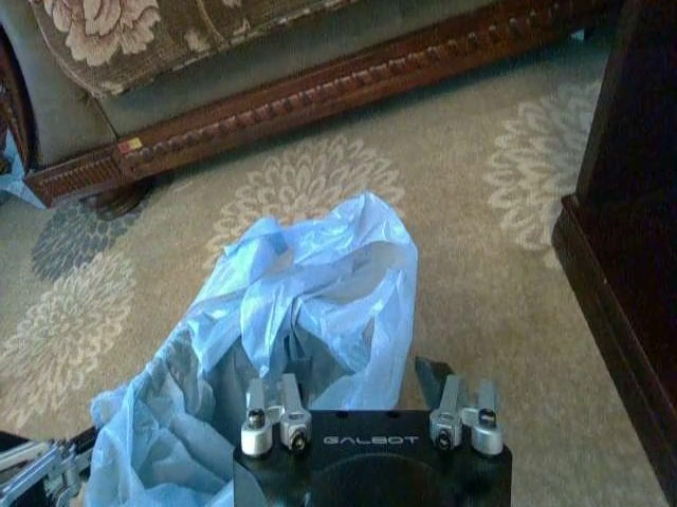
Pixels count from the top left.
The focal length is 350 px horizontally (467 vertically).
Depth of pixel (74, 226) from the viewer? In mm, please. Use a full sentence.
From where the picture was taken, pixel (74, 226) is about 971 mm away.

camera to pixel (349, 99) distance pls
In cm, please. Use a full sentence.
Seen from the camera, pixel (349, 99) lies at a depth of 75.0 cm.

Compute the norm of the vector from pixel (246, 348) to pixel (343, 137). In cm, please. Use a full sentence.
The direct distance between pixel (246, 348) and pixel (343, 137) works out to 64.1 cm.

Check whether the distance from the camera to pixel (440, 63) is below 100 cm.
Yes.

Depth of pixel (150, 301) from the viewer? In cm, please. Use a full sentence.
The camera is separated from pixel (150, 301) by 73.5 cm.

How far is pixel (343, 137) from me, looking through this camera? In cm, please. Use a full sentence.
From the viewpoint of this photo, pixel (343, 137) is 85.0 cm away.

